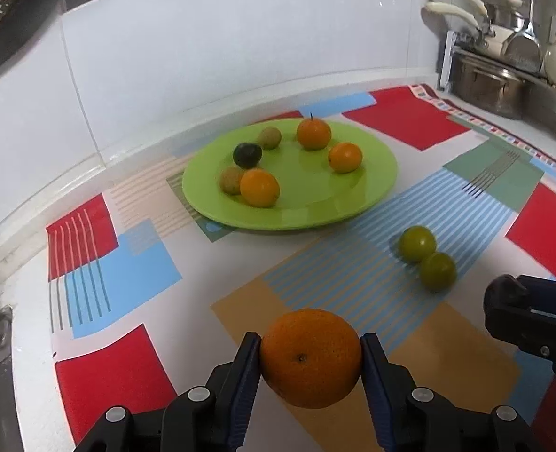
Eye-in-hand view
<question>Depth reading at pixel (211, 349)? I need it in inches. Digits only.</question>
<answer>6.5</answer>
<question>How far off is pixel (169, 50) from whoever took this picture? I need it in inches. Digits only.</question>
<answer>11.0</answer>
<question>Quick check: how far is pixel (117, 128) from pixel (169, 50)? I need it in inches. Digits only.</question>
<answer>4.3</answer>
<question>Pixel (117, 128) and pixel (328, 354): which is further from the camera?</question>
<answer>pixel (117, 128)</answer>
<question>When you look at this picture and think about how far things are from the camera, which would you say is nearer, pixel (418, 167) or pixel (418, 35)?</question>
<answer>pixel (418, 167)</answer>
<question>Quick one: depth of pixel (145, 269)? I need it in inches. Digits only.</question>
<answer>8.8</answer>
